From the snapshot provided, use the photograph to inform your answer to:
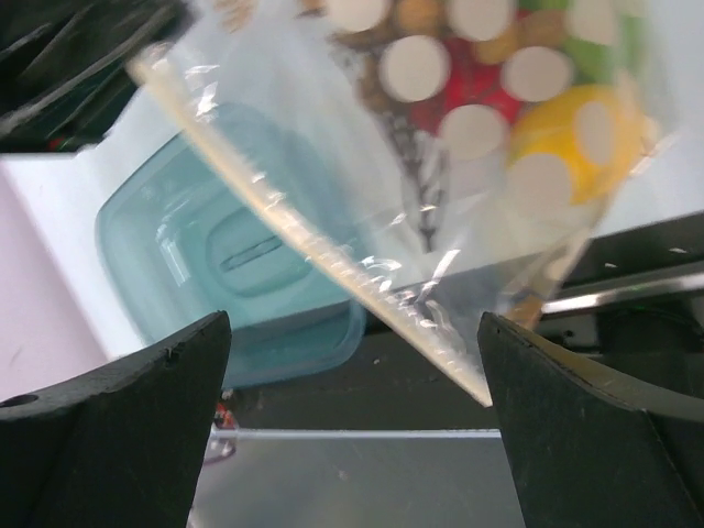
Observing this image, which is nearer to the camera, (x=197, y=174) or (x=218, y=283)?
(x=197, y=174)

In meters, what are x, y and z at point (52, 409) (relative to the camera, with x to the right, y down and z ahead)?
(-0.045, 0.023, 0.064)

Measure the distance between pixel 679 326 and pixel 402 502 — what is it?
39.5 centimetres

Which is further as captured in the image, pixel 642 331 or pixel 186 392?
pixel 642 331

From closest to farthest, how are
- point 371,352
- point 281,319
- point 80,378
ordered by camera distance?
point 80,378 → point 371,352 → point 281,319

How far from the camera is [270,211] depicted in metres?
0.19

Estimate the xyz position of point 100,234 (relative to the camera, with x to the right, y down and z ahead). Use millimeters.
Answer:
(-301, -26, 510)

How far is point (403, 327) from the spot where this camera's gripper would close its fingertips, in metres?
0.07

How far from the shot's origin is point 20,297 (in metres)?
0.78

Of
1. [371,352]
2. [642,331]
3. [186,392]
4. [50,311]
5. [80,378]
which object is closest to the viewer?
[80,378]

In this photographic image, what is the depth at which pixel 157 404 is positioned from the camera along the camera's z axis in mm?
93

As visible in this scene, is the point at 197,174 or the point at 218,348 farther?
the point at 197,174

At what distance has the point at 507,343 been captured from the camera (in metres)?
0.12

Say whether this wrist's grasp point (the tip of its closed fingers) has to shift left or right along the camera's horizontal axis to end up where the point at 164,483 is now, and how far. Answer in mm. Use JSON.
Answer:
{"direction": "left", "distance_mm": 42}

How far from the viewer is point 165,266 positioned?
0.57m

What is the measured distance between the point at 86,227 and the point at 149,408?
2.370ft

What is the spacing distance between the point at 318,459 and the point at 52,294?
615mm

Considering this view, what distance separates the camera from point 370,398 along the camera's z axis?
0.49m

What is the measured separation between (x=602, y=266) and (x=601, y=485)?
0.29 metres

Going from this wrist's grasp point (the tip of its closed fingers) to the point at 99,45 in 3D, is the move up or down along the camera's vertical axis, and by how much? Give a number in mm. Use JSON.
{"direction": "up", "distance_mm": 101}

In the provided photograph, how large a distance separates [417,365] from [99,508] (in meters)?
0.39

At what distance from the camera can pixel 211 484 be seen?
79.6cm

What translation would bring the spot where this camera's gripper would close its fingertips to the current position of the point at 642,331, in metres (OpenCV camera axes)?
(0.187, 0.031, 0.124)

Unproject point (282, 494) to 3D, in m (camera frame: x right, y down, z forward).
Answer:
(-0.114, 0.378, 0.677)

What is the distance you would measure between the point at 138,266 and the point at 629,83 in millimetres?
547

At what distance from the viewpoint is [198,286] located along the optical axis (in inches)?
22.78

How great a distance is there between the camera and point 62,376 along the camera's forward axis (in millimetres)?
806
